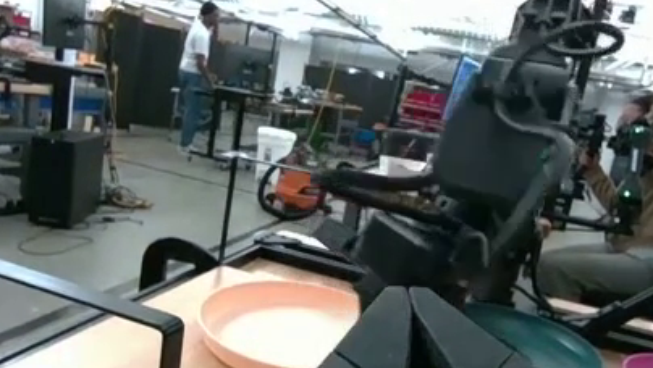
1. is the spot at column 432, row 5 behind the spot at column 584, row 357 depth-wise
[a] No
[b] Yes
[b]
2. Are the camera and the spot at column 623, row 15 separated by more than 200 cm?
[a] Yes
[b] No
[a]
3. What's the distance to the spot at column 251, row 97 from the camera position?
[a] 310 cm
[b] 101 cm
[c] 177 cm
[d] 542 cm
[d]
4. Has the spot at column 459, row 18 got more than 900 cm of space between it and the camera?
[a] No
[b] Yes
[a]
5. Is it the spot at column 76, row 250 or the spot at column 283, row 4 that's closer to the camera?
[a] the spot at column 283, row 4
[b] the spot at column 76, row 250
[b]
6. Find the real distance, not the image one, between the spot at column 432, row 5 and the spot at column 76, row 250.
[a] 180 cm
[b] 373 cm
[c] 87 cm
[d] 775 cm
[b]
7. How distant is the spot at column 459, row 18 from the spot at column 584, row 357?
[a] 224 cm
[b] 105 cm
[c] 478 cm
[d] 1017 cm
[c]
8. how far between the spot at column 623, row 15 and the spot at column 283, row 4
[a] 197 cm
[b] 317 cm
[b]
